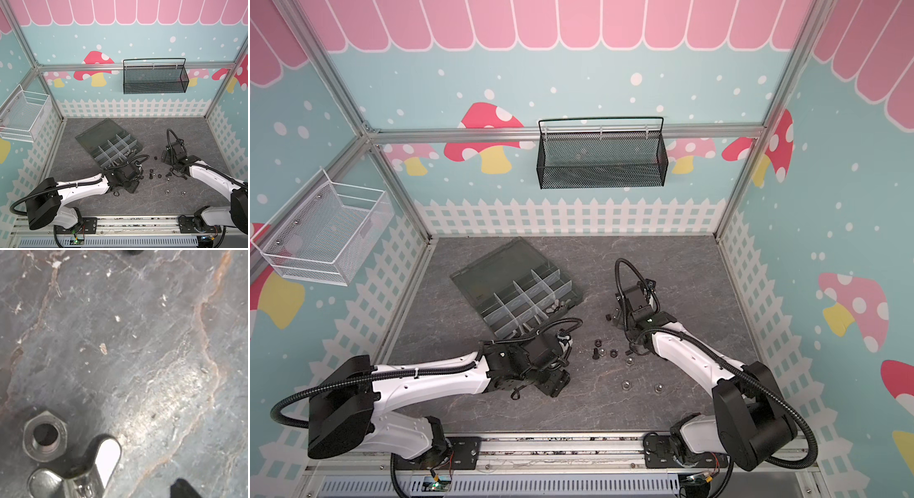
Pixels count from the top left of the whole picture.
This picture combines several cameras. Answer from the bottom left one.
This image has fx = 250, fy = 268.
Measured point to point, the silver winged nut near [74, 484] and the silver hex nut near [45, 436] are three centimetres apart.
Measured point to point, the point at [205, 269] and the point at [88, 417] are eleven centimetres apart.
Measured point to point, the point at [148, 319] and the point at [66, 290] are five centimetres apart.
